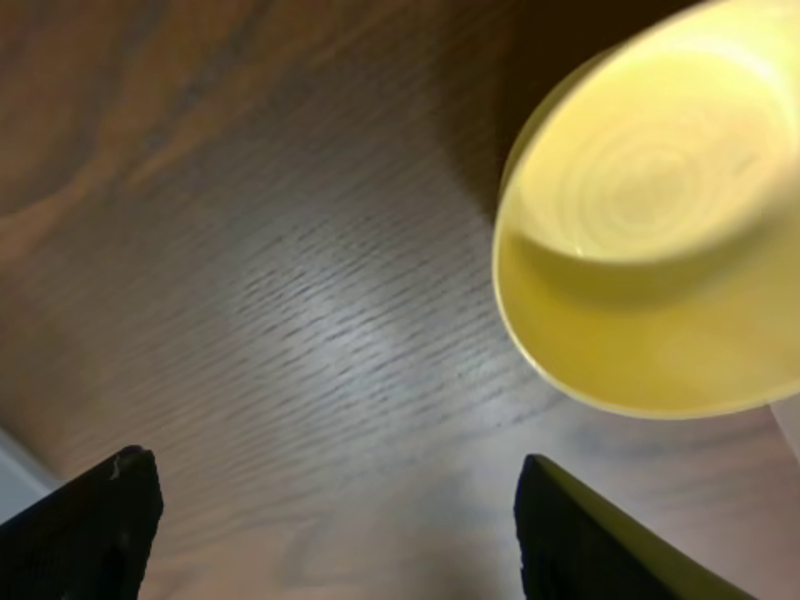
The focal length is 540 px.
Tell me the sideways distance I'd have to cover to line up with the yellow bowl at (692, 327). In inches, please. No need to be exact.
Right by 5 inches
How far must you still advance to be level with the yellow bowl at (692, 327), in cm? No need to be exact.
Around 9 centimetres
